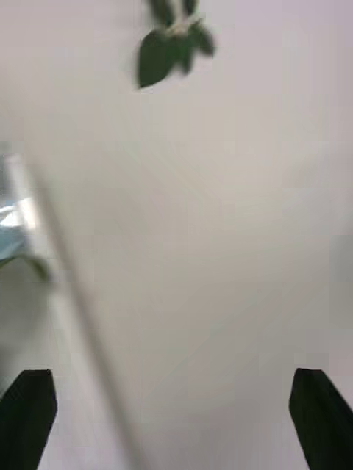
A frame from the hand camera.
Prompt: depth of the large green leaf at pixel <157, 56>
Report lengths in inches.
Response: 13.3 in

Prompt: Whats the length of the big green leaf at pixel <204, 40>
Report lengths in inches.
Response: 1.8 in

